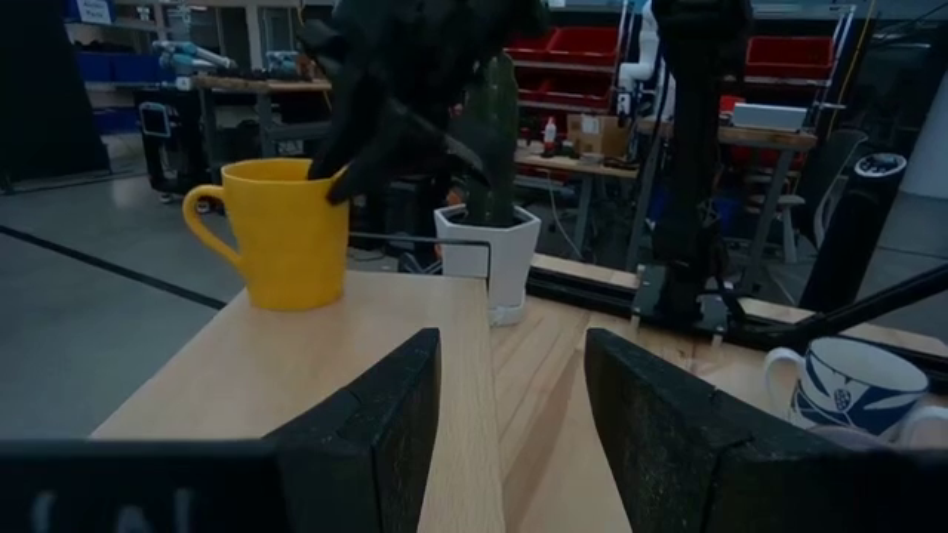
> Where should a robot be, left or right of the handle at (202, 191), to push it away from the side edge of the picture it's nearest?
left
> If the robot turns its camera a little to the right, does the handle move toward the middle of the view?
no
